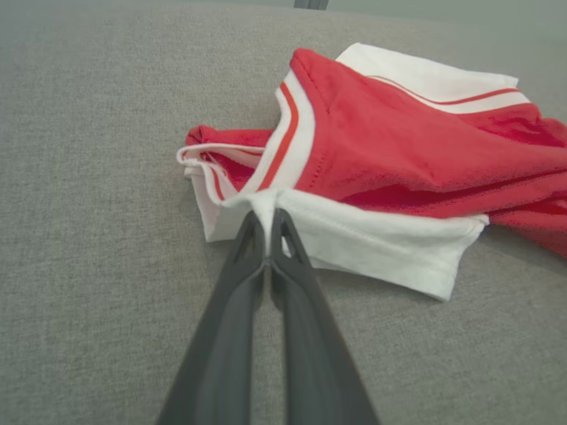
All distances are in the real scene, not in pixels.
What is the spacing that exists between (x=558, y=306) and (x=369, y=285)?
4.53 inches

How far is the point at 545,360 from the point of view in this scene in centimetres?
16.6

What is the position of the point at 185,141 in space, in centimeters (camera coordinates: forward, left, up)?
(17.9, 5.9, 4.3)

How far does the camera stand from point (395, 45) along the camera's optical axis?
0.31 m

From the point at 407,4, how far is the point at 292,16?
1.636ft

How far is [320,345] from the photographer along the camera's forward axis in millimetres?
64

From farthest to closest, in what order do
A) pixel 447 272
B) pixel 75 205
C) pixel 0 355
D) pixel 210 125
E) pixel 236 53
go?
pixel 236 53, pixel 210 125, pixel 447 272, pixel 75 205, pixel 0 355

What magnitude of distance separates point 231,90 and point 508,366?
0.23 m

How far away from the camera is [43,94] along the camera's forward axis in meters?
0.18

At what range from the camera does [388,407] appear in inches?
5.39

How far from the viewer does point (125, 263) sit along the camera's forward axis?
0.14 m

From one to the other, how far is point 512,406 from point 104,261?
0.20 m

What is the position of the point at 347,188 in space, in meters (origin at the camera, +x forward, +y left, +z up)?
(0.147, -0.030, 0.011)

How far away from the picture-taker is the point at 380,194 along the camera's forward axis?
0.16 metres

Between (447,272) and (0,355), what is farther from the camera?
(447,272)

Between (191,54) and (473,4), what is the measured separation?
2.524 ft

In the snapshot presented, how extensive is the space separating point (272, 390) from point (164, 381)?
4.4 centimetres

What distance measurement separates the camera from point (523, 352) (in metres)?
0.17

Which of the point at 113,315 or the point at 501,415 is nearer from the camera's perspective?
the point at 113,315

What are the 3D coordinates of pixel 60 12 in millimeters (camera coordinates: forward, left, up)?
(237, 194, 174)

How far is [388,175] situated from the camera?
14.9 centimetres

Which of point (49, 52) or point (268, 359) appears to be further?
point (49, 52)

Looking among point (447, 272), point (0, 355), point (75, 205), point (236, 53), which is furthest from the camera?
point (236, 53)
